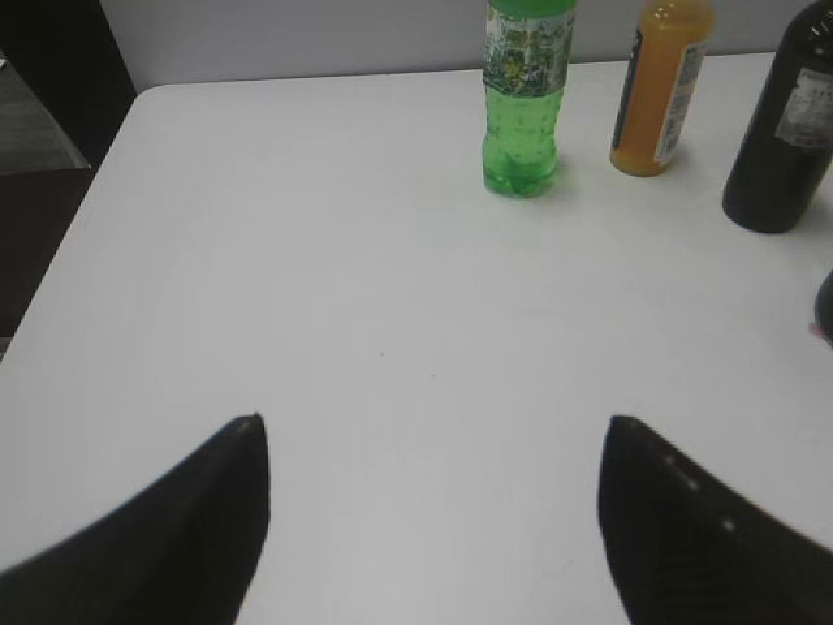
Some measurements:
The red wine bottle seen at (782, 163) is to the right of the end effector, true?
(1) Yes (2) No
1

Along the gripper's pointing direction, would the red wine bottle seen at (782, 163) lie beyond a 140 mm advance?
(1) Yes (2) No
1

